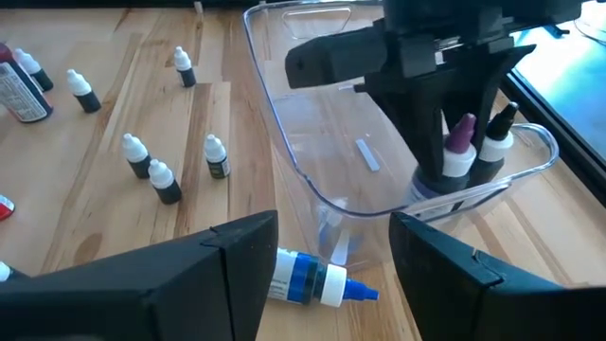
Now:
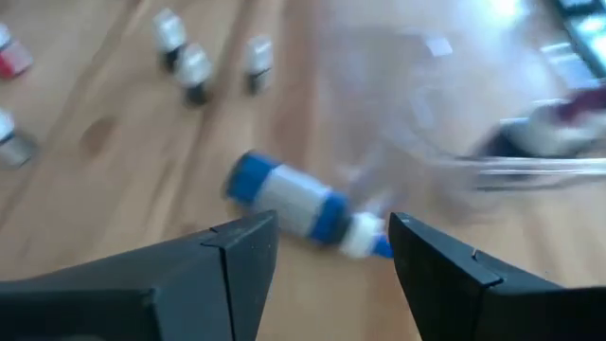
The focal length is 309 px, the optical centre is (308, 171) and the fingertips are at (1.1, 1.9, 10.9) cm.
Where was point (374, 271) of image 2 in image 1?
[352, 313]
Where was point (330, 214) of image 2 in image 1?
[305, 274]
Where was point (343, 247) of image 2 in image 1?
[322, 297]
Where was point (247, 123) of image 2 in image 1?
[220, 205]
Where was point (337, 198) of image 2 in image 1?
[305, 259]
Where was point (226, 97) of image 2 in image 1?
[196, 188]
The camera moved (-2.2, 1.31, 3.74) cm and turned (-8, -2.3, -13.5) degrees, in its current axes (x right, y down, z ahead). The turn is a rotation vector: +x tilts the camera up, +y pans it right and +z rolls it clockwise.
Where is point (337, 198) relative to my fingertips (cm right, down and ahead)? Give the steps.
In image 1: (305, 259)
Lens distortion: small
Corrected for the turn = (305, 259) rotated by (8, 2.3, 13.5) degrees = (302, 213)
Parallax in x = 302 - 337 = -35 px
Pixels from centre = 302 - 308 = -6 px
Depth = (focal length * move right - pixels from centre * move ahead) / parallax = (309 * (-2.2) - (-6) * 3.74) / (-35) = (-679.8 - (-22.44)) / (-35) = -657.36 / (-35) = 18.8 cm
Right of the camera = (x - centre x) * depth / focal length = (337 - 308) * 18.8 / 309 = 1.8 cm
Down from the camera = (y - centre y) * depth / focal length = (198 - 171) * 18.8 / 309 = 1.6 cm
From the fingertips = (right, down, depth) - fingertips = (1.8, 1.6, 18.8) - (1.1, 1.9, 10.9) = (0.7, -0.3, 7.9) cm
Between the fingers? no
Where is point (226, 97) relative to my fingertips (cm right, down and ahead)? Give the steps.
In image 1: (196, 188)
Lens distortion: small
Corrected for the turn = (196, 188) rotated by (8, 2.3, 13.5) degrees = (213, 120)
Parallax in y = 120 - 97 = 23 px
Pixels from centre = 120 - 171 = -51 px
Depth = (focal length * move down - pixels from centre * move ahead) / parallax = (309 * 1.31 - (-51) * 3.74) / 23 = (404.79 - (-190.74)) / 23 = 595.53 / 23 = 25.9 cm
Right of the camera = (x - centre x) * depth / focal length = (226 - 308) * 25.9 / 309 = -6.9 cm
Down from the camera = (y - centre y) * depth / focal length = (97 - 171) * 25.9 / 309 = -6.2 cm
From the fingertips = (right, down, depth) - fingertips = (-6.9, -6.2, 25.9) - (1.1, 1.9, 10.9) = (-8.0, -8.1, 15.0) cm
Between the fingers? no
